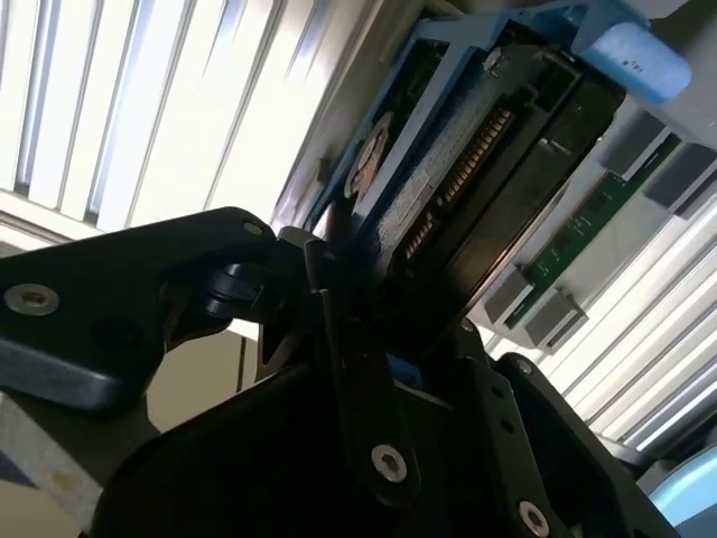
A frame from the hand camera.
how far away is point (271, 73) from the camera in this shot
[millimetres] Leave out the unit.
231
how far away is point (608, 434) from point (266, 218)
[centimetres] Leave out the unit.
33.0
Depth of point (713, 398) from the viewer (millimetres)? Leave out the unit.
345
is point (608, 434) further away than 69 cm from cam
nope
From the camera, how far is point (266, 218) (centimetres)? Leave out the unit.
27.3
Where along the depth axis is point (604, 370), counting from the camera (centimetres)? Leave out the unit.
33.1
